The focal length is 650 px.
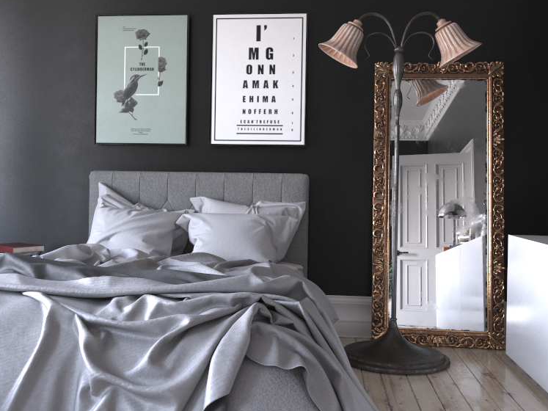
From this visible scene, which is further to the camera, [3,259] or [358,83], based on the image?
[358,83]

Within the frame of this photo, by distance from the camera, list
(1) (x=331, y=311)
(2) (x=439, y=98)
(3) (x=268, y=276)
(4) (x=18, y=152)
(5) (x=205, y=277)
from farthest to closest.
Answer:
(4) (x=18, y=152) > (2) (x=439, y=98) > (1) (x=331, y=311) > (3) (x=268, y=276) > (5) (x=205, y=277)

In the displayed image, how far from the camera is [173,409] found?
2436mm

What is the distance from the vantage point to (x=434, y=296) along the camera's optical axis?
503 cm

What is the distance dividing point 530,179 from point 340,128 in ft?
5.00

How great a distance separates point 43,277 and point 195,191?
2.07m

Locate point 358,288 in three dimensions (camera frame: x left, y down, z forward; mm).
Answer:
(-675, 667, 5259)

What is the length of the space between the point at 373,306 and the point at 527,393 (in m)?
1.39

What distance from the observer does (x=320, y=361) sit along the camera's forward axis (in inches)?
107

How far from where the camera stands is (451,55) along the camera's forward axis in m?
4.41

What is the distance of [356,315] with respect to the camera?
5241 millimetres

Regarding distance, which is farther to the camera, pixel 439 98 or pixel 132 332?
pixel 439 98

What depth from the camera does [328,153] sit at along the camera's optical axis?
525 cm

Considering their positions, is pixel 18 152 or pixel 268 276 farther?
pixel 18 152

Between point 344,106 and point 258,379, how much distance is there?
10.3 feet

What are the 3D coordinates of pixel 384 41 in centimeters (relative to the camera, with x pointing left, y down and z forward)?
(-88, -131, 519)

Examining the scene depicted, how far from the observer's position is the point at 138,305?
282 cm

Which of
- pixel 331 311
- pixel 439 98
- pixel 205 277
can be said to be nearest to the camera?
pixel 205 277

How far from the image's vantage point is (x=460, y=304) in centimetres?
501

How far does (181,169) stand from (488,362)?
9.04 feet

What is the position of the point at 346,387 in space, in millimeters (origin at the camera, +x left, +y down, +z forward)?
(-289, 725, 2624)

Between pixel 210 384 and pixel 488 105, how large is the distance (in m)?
3.55

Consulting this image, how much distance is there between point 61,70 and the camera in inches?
213
